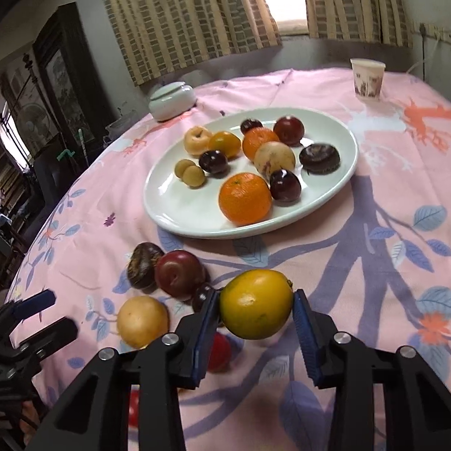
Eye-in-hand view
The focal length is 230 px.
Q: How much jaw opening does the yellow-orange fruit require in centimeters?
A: 3.7cm
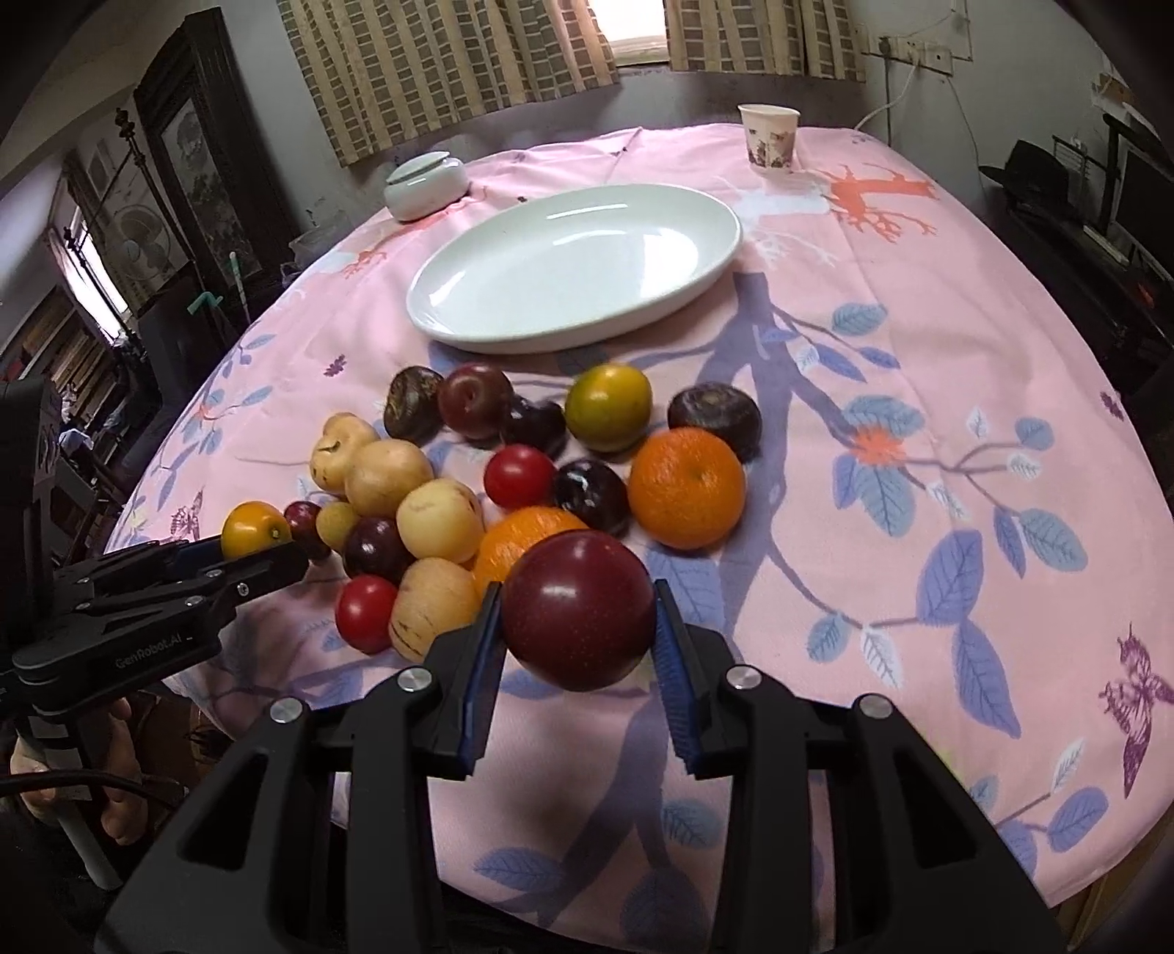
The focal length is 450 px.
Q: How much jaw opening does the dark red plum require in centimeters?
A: 4.0cm
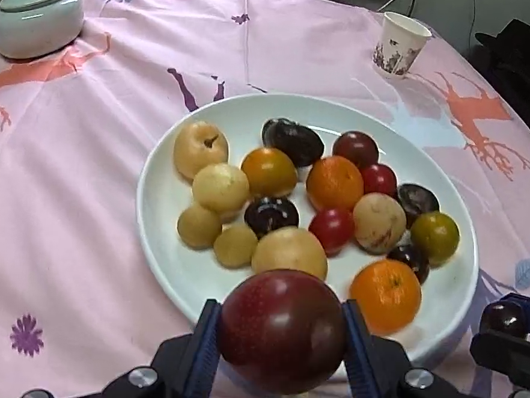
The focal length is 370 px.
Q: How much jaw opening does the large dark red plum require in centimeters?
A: 3.7cm
